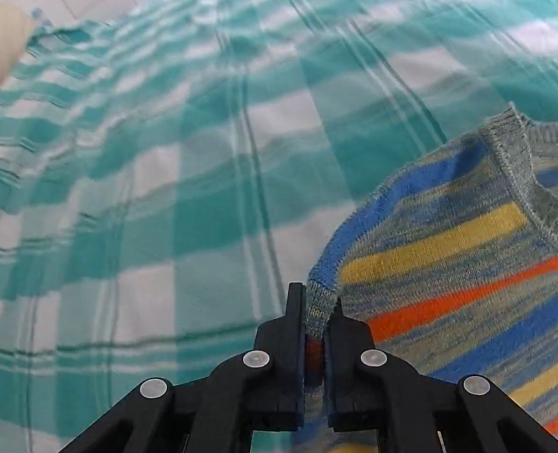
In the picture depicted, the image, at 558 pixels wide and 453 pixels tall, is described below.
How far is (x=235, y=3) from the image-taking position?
63.4cm

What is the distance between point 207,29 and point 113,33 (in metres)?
0.63

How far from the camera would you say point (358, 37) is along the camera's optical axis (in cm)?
36.2

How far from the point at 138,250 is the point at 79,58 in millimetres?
842

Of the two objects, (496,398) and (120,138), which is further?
(120,138)

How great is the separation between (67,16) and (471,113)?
202.8 centimetres

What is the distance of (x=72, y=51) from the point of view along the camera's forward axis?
786mm

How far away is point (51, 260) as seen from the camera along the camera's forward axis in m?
0.34

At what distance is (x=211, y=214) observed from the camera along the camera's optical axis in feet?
0.94

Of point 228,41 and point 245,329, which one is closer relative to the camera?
point 245,329

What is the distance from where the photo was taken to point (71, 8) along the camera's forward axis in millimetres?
1308

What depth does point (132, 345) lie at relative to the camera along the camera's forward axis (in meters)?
0.24

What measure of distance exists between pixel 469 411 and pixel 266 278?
185 millimetres

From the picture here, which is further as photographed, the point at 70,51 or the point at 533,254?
the point at 70,51

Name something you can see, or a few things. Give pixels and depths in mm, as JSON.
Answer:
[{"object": "bed", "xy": [206, 175], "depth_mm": 315}, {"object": "small knit sweater", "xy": [556, 282], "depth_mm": 142}]

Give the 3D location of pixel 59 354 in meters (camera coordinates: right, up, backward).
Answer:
(-0.219, -0.128, -0.259)

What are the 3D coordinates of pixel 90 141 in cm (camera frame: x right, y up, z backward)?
(-31.1, 13.3, -46.8)

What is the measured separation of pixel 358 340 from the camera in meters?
0.09
